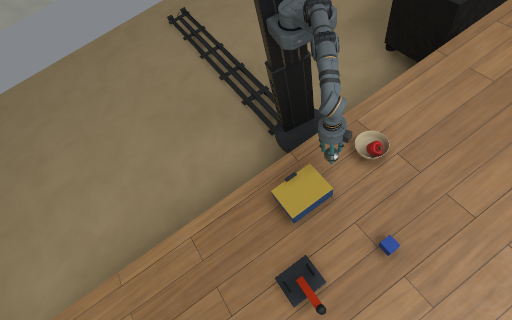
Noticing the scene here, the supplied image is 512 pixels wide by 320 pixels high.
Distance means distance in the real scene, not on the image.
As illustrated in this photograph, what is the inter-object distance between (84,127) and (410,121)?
311.8 cm

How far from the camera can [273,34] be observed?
4.612 ft

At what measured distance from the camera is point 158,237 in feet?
7.518

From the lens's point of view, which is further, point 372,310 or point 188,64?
point 188,64

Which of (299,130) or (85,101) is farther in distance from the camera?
(85,101)

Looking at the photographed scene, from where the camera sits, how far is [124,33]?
12.737ft

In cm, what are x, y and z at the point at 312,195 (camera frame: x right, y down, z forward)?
(24.3, 15.3, 124.4)

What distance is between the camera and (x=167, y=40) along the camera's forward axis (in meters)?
3.592

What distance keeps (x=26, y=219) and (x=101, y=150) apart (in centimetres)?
88.8

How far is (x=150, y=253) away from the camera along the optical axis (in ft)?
4.443

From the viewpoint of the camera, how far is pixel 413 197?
4.025 ft

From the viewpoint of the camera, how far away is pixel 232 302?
1.173 m

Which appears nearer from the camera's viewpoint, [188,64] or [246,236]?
[246,236]

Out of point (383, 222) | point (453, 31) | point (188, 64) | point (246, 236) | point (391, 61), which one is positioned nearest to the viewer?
point (383, 222)

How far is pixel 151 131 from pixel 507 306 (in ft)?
9.160

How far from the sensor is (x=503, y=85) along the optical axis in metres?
1.397

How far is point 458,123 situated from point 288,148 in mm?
1068

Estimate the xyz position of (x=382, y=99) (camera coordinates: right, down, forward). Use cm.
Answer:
(65.8, -31.4, 150.5)

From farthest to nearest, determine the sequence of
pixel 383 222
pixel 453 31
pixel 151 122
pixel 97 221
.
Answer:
pixel 151 122 → pixel 97 221 → pixel 453 31 → pixel 383 222

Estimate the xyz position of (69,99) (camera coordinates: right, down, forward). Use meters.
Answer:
(-2.204, -0.715, 3.421)

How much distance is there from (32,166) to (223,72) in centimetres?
220.3

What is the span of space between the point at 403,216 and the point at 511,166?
19.61 inches

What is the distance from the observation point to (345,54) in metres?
2.839
